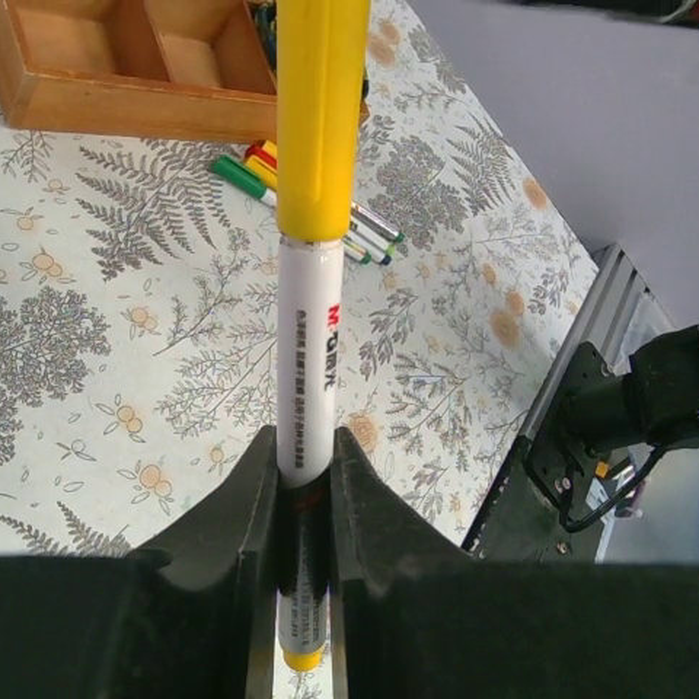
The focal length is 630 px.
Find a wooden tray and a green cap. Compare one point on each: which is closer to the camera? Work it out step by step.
Wooden tray: pixel (83, 86), depth ≈ 34.9 cm
Green cap: pixel (224, 166), depth ≈ 43.8 cm
Depths: 34.9 < 43.8
Closer to the camera: wooden tray
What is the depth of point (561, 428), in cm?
57.2
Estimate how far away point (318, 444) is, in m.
0.109
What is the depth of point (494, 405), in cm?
54.0
